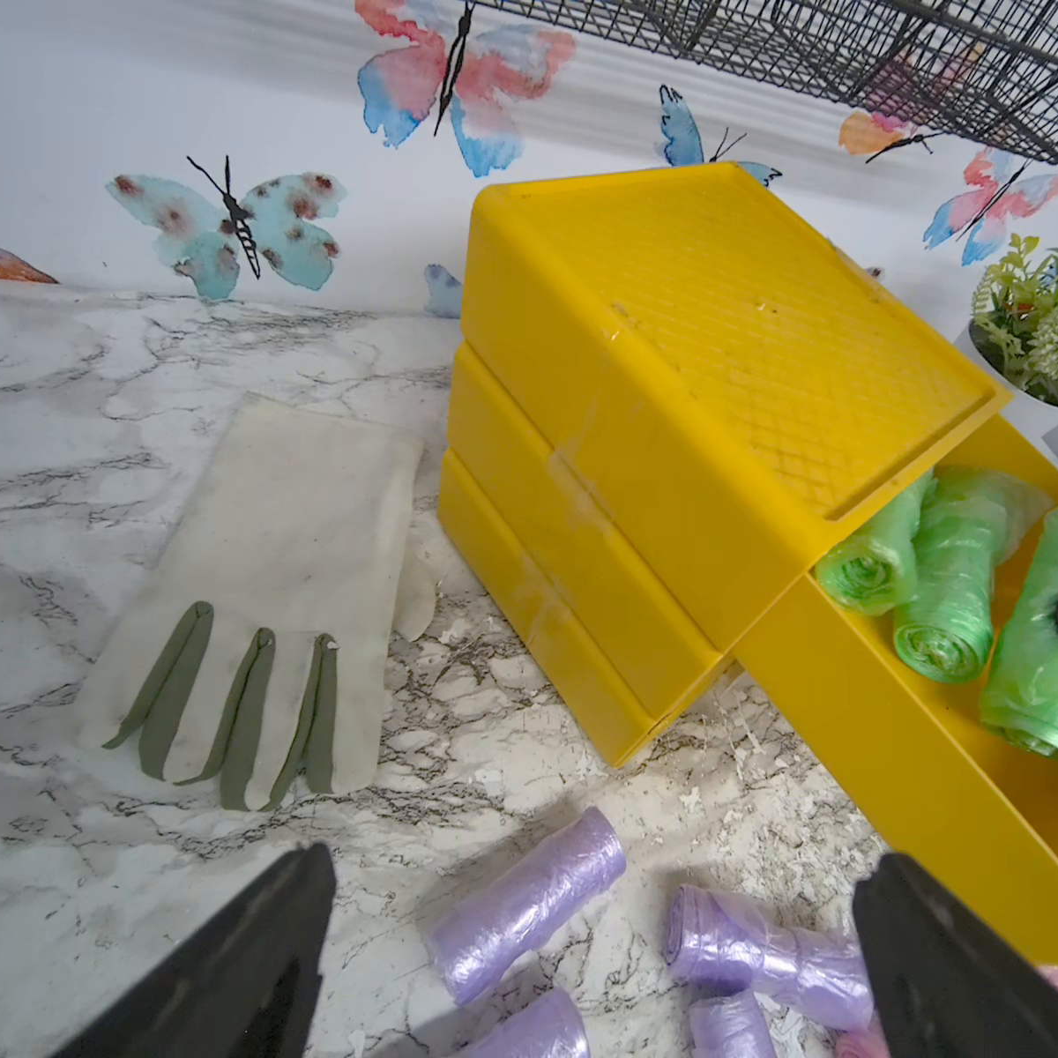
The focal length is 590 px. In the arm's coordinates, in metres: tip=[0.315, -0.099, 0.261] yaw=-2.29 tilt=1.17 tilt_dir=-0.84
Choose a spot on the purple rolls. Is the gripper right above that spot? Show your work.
Purple rolls: pixel (525, 906)
Going straight down, the gripper lands at: (453, 988)
Offset right in the image ≈ 0.030 m
Offset up in the image ≈ 0.030 m
Image right, in the arm's axes = (cos(yaw), sin(yaw)) = (cos(-2.29), sin(-2.29)) = (-0.659, -0.752)
Image up, in the arm's axes = (-sin(yaw), cos(yaw)) = (0.752, -0.659)
Move = offset right · image right + offset up · image up = 0.030 · (-0.659, -0.752) + 0.030 · (0.752, -0.659) = (0.003, -0.042) m
Goal = tip + move = (0.315, -0.099) + (0.003, -0.042) = (0.318, -0.141) m
Length of the move = √(0.003² + (-0.042)²) = 0.042 m
Lined up (within 0.02 m)? 0.042 ≥ 0.02, so no
